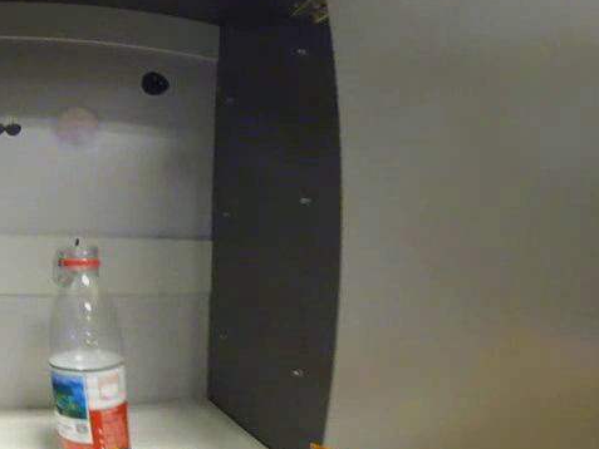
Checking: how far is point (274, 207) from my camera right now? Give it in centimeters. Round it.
38 cm
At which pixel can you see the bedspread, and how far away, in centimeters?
not in frame
